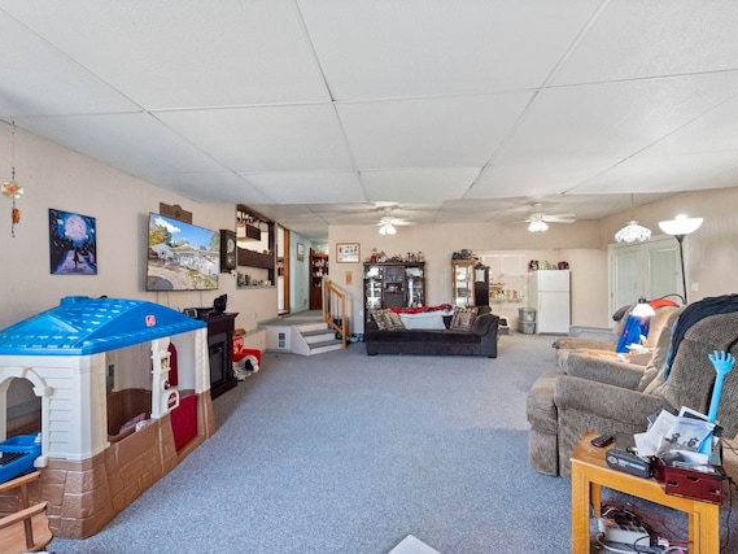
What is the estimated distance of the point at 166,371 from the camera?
7.83 ft

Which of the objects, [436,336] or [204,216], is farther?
[436,336]

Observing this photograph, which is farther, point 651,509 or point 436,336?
point 436,336

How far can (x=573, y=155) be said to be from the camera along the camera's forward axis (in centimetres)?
294

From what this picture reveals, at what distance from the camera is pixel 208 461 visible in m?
2.45

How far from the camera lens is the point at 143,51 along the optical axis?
5.01ft

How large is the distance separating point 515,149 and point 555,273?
6.03 metres

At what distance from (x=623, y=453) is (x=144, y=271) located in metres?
3.80

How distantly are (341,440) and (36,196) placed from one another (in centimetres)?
275

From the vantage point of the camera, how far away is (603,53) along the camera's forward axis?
5.33 ft

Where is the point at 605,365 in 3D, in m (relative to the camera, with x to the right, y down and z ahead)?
(1.76, 0.66, 2.71)

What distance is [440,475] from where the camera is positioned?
2270 millimetres

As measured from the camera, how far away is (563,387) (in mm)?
2155

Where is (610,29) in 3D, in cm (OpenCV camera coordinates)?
(98, -100, 147)

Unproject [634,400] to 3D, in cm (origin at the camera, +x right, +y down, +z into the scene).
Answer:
(144, 67, 197)

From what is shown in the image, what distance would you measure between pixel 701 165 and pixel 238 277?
18.3ft

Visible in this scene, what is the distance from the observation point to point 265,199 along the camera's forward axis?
13.9ft

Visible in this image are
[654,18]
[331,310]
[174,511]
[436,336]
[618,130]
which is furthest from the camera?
[331,310]

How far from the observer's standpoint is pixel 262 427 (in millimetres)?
3012

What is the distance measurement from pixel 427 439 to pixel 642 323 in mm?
2501

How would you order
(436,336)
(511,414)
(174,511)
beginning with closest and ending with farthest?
(174,511) < (511,414) < (436,336)

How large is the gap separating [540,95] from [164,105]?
211 centimetres

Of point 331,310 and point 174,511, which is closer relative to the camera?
point 174,511
